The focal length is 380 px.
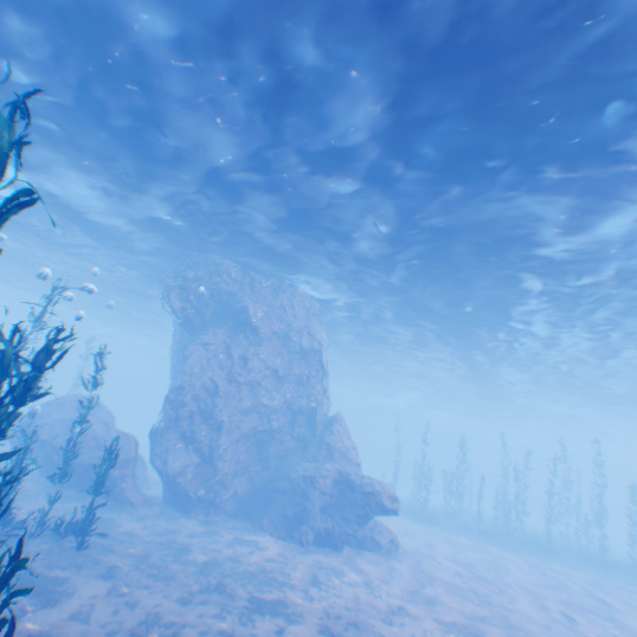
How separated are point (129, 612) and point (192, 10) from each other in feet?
44.2

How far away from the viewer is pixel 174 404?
17.4 metres

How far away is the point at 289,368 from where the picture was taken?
2125 cm

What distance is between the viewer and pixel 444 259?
55.8ft

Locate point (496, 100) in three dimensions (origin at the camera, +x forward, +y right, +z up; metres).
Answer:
(9.29, 4.40, 5.42)

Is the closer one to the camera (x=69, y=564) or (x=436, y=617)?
(x=69, y=564)

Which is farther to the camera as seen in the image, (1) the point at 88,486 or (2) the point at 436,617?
(1) the point at 88,486

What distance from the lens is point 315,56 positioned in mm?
9090

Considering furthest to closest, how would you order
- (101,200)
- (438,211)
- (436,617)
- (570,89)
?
(101,200) → (438,211) → (436,617) → (570,89)

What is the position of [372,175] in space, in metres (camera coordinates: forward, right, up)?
(12.72, 1.81, 4.85)

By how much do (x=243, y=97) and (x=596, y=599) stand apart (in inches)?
973

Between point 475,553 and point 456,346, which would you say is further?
point 456,346

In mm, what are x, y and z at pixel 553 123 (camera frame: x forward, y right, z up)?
(9617, 5985, 4983)

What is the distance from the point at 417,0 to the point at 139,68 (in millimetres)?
7604

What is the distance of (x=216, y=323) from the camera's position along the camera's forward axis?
21.2m

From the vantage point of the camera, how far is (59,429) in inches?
688

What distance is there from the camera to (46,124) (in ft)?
44.2

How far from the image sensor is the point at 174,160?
14.0 m

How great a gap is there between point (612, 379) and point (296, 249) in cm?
2620

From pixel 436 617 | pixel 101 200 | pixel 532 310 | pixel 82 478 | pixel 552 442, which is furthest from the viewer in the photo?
pixel 552 442

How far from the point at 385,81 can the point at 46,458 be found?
790 inches

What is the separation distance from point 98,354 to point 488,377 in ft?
107

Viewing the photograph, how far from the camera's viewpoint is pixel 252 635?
324 inches
